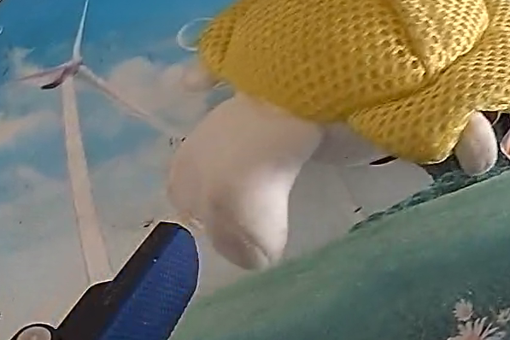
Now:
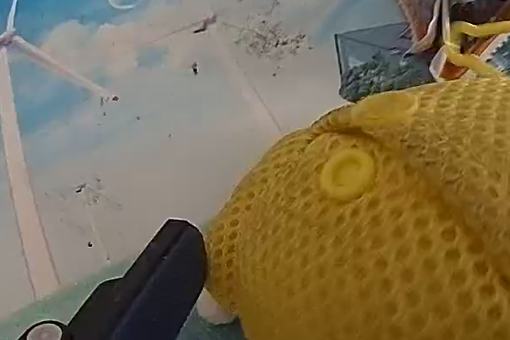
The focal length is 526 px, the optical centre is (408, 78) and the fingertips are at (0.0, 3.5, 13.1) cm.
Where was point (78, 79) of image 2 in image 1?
[146, 117]
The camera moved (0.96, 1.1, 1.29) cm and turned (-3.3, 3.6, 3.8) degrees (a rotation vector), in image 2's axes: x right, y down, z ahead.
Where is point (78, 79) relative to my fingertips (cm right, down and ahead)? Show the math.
In image 1: (146, 117)
Lens distortion: too large to triangulate
Depth: about 16.5 cm
Right of the camera: about -12.1 cm
Down from the camera: about 0.0 cm
Offset = (right, down, depth) - fingertips = (-12.1, 0.0, 16.5) - (0.0, 3.5, 13.1) = (-12.1, -3.5, 3.4) cm
If I closed now, would that point be between the fingertips? no
